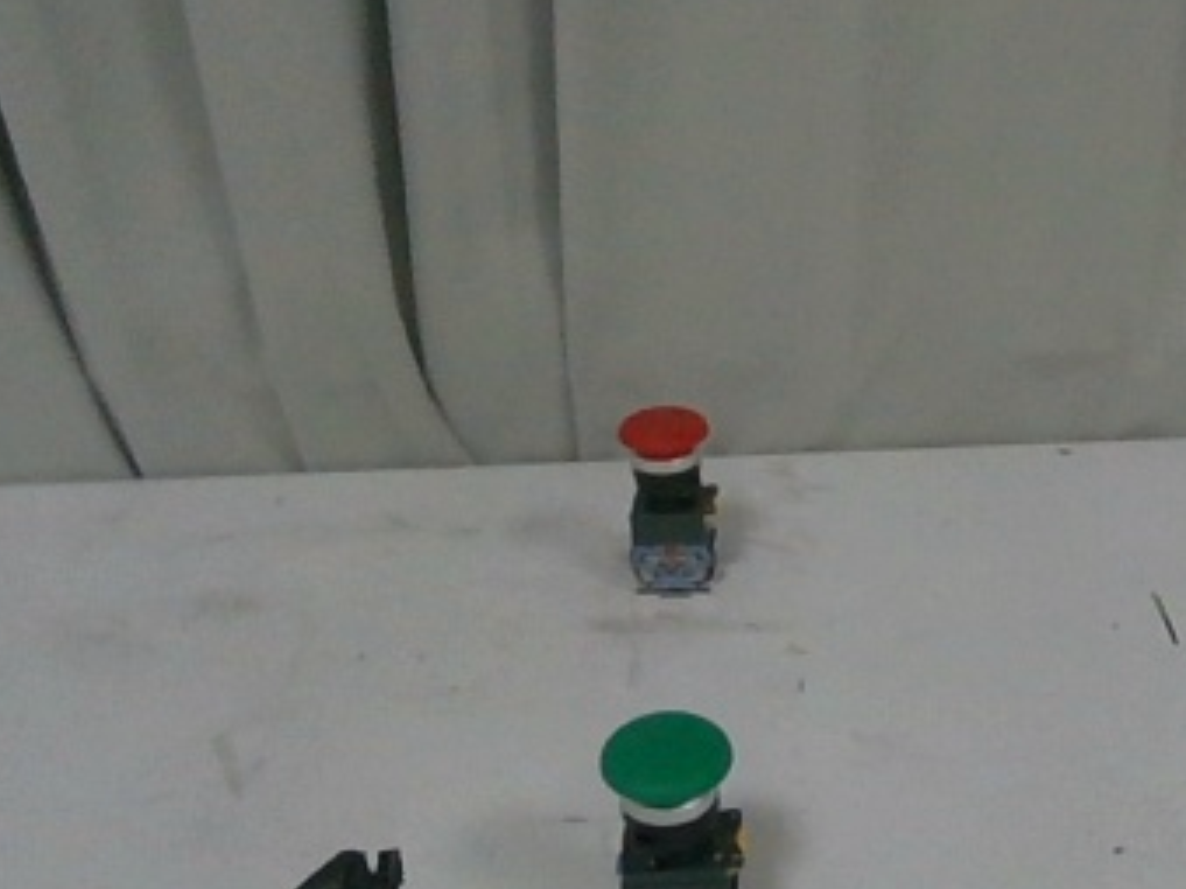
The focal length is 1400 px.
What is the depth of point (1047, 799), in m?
0.497
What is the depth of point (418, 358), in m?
0.685
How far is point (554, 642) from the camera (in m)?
0.590
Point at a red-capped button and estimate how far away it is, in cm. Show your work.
Pixel: (662, 432)
Endpoints: (620, 434), (708, 434)
Size in pixels = 708 − 620 = 88 px
Physical size ≈ 3.7 cm
Distance from the camera = focal length × physical size / size in pixels = 1400 × 3.7 / 88 = 58.9 cm
